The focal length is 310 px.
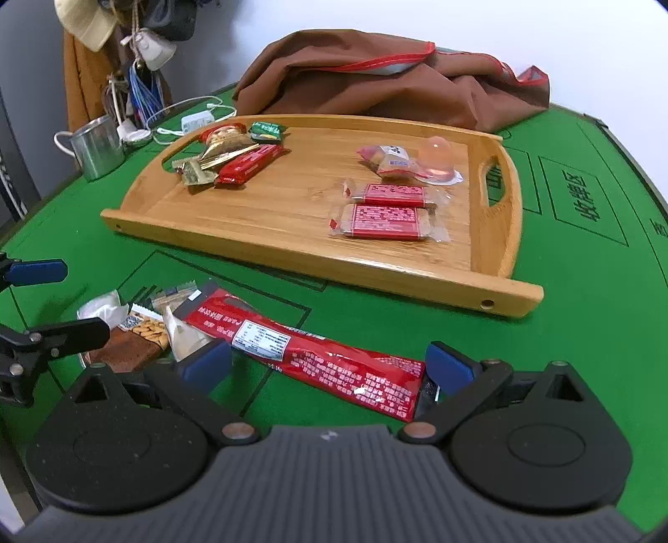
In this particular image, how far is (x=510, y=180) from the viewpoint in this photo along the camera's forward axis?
204 millimetres

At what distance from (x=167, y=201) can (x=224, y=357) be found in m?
0.239

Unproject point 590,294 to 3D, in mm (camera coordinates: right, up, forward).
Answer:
(199, -21, 174)

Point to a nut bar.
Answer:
(140, 338)

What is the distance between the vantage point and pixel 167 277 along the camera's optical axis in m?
0.220

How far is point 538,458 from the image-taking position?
0.040m

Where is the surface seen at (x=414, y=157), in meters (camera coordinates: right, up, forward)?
(0.090, 0.115, 0.305)

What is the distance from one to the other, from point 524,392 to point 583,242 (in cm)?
23.0

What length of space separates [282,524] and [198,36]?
128.3 cm

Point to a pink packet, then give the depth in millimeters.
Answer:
(386, 161), 252 millimeters

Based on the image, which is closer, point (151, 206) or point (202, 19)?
point (151, 206)

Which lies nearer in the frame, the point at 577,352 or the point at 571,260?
the point at 577,352

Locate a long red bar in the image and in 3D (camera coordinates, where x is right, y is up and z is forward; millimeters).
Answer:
(309, 348), at (-10, -41, 152)

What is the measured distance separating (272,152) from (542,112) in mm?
580

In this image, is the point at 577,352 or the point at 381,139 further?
the point at 381,139

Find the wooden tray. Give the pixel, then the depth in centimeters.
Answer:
(292, 267), 20.1 centimeters

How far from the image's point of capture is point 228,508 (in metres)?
0.035

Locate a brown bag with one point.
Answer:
(388, 79)

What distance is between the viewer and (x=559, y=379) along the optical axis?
0.231 feet

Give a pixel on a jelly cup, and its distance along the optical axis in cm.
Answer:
(439,161), 25.5 cm

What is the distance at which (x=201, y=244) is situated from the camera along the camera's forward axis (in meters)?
0.221

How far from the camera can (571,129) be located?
1.414ft

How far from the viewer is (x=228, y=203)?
26.8 cm
